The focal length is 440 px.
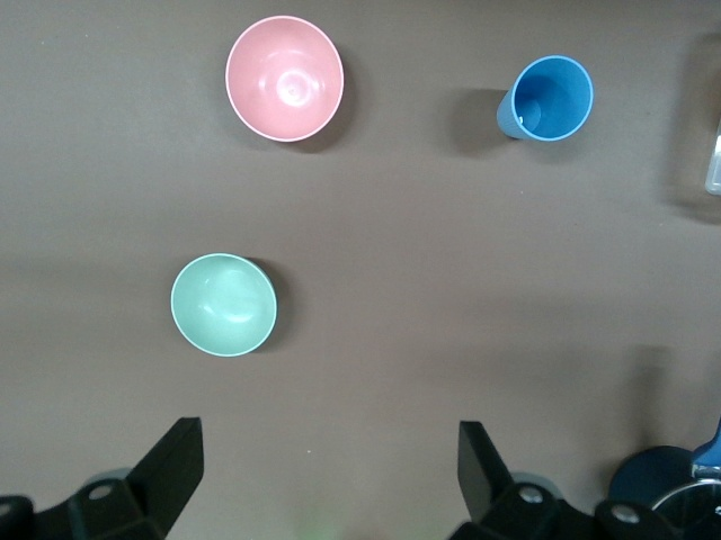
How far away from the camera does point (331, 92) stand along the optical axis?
0.517 meters

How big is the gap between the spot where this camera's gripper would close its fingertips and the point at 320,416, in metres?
0.495

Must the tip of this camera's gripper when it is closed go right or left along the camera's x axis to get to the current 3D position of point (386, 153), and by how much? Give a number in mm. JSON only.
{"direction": "right", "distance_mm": 41}

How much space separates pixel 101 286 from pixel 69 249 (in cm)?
6.6

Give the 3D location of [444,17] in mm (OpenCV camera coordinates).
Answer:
(98, -309, 525)

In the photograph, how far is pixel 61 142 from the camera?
0.565m

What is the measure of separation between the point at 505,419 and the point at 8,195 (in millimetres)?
752

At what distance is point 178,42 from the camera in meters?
0.538

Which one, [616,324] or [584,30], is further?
[616,324]

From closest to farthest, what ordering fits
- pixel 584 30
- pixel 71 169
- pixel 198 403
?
pixel 584 30 → pixel 71 169 → pixel 198 403

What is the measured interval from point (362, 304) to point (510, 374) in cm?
23.2

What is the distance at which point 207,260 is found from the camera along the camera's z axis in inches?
22.00

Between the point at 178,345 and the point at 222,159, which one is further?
the point at 178,345

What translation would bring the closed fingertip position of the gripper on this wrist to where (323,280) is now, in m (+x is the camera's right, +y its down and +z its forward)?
(-0.043, -0.048, 0.429)

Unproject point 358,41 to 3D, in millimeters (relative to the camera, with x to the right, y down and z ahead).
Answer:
(-6, -284, 533)

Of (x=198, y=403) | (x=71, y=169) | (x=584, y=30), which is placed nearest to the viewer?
(x=584, y=30)

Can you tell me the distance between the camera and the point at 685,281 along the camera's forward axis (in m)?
0.579

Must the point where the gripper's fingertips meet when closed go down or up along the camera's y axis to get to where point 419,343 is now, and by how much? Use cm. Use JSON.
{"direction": "down", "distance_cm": 4.0}

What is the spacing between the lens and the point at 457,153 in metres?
0.556

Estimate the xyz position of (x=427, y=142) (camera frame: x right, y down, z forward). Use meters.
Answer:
(0.082, -0.165, 0.554)

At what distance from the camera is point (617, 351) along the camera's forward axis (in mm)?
600

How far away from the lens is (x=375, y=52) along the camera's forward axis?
0.535 metres

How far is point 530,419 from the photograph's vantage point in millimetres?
624

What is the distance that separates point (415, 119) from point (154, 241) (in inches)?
15.01

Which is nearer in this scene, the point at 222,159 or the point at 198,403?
the point at 222,159

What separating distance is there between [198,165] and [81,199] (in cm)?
16.9

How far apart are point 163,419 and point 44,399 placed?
0.179 meters
